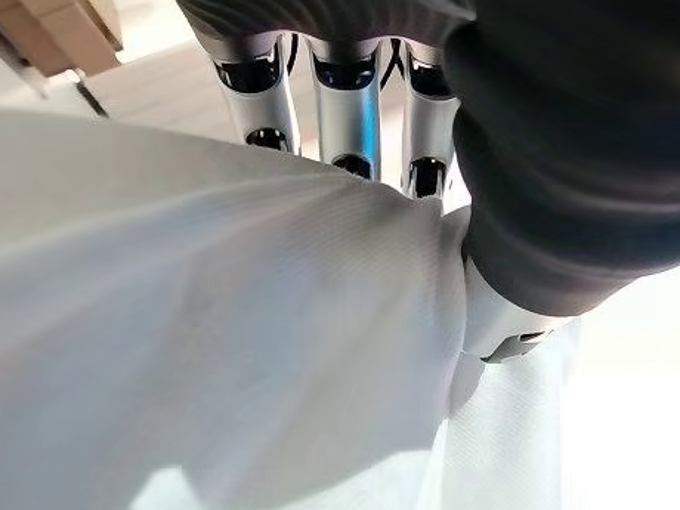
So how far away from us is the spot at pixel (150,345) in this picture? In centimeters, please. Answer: 9.4 centimeters
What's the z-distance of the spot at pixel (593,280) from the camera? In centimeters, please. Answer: 6.4 centimeters
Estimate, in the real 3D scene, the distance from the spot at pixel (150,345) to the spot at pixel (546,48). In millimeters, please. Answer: 84 millimeters
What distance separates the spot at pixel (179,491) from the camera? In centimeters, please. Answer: 8.4 centimeters
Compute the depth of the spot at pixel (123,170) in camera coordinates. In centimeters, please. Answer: 10.4 centimeters
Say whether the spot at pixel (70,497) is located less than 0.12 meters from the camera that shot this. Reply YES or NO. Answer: YES
